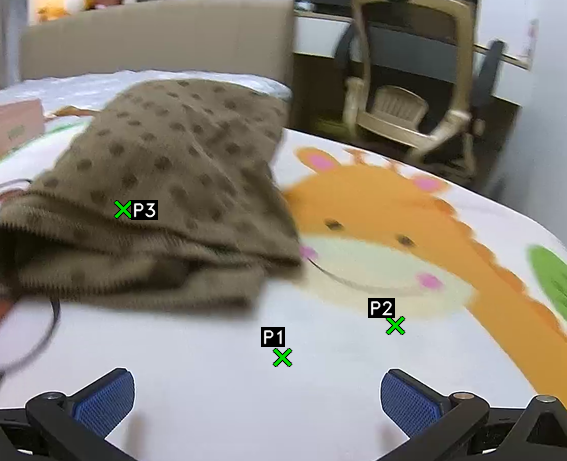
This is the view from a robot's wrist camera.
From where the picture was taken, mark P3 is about 21.9 cm away.
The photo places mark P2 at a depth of 21.1 cm.
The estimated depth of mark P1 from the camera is 18.3 cm.
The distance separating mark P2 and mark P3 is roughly 17.6 cm.
